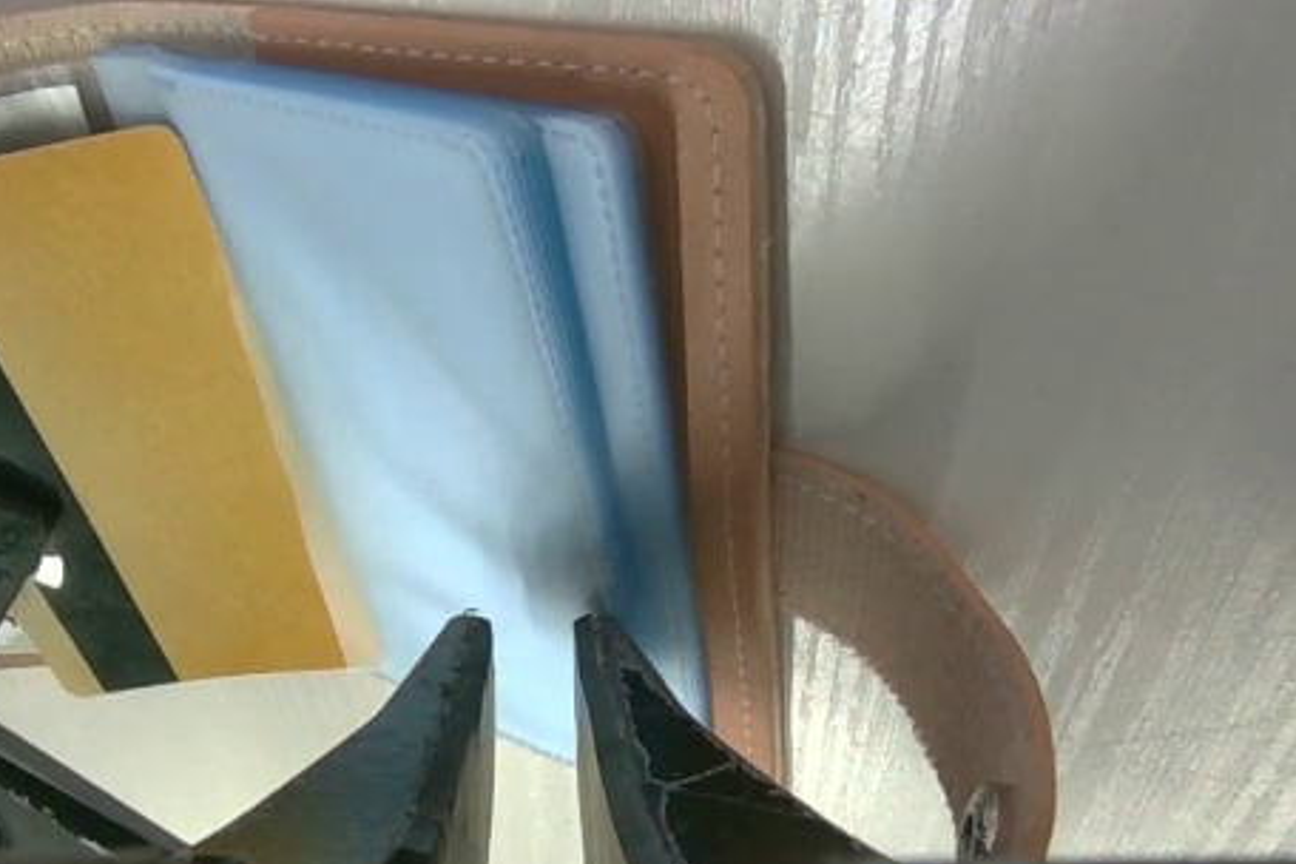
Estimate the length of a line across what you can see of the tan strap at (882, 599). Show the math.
True span ≈ 4.5 cm
Endpoints: (775, 460), (1053, 821)
Apparent span = √((1053 - 775)² + (821 - 460)²) = 456 px
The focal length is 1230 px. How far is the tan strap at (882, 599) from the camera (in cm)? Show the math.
Distance = focal length · true span / apparent span = 1230 · 4.5 / 456 = 12.1 cm
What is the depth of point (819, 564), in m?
0.125
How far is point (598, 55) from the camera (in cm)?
10.6
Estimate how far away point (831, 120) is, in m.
0.100
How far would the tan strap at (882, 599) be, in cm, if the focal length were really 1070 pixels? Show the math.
Distance = focal length · true span / apparent span = 1070 · 4.5 / 456 = 10.6 cm
